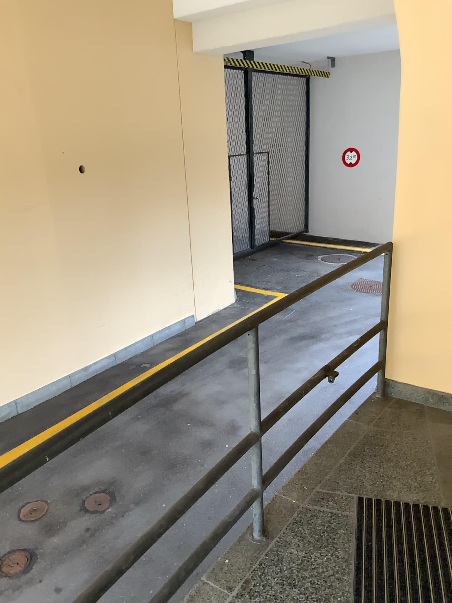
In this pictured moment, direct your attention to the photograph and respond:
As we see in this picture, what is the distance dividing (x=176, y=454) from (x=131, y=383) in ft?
9.64

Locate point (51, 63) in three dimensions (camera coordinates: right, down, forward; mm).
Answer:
(-1562, -2085, 4516)

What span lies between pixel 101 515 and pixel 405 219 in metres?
2.73

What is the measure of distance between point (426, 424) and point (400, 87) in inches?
69.6

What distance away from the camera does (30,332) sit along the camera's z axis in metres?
4.77

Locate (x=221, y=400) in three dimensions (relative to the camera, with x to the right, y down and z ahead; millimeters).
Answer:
(-36, 1015, 4816)

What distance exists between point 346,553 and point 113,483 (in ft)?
7.51

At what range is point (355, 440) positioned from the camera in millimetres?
2605

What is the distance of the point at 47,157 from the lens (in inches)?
183

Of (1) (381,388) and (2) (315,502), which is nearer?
(2) (315,502)

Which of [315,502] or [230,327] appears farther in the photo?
[315,502]

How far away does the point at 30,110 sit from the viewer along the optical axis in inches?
175

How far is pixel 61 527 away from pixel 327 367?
2.19 metres

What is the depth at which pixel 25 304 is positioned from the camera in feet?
15.3

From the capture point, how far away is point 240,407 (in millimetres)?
4676

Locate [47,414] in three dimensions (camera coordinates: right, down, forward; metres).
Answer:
(-1.71, 1.15, 4.80)

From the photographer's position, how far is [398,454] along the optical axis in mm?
2457

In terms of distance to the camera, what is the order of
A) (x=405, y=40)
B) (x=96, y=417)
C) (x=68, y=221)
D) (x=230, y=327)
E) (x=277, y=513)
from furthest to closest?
(x=68, y=221), (x=405, y=40), (x=277, y=513), (x=230, y=327), (x=96, y=417)

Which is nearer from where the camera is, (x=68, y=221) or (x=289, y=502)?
(x=289, y=502)

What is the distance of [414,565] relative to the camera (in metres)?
1.83

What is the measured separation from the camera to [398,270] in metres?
2.79

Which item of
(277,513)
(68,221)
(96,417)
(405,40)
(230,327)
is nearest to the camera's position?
(96,417)

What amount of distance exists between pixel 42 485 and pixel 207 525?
1516mm
